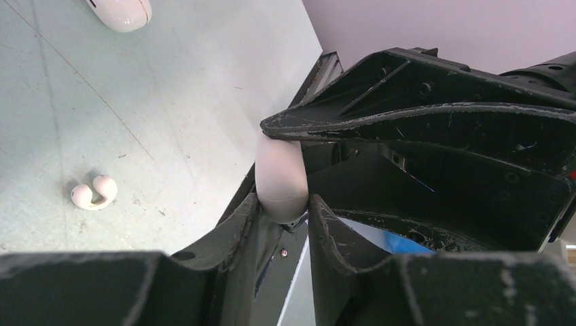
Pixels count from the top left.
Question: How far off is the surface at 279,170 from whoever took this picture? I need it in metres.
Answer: 0.129 metres

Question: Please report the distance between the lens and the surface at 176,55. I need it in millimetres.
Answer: 285 millimetres

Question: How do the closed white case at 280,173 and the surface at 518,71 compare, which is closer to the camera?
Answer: the closed white case at 280,173

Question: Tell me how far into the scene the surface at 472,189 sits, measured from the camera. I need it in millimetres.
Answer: 139 millimetres

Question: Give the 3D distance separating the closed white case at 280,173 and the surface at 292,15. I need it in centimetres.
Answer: 45.1 centimetres

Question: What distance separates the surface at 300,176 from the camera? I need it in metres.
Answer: 0.132 metres

